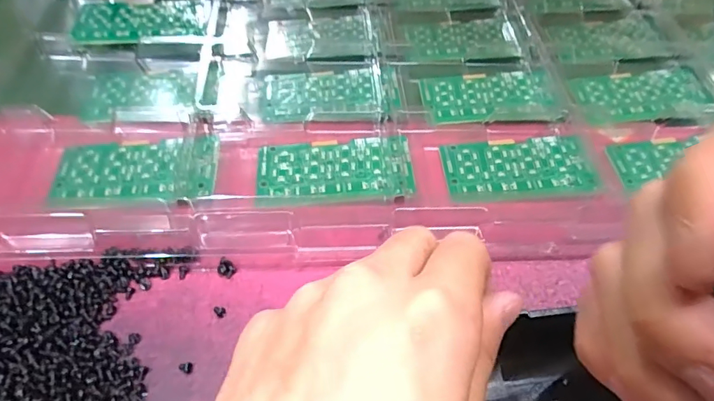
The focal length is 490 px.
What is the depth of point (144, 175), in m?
0.28
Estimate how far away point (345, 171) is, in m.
0.29
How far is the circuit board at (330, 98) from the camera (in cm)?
33.7
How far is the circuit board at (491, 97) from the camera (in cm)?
34.8
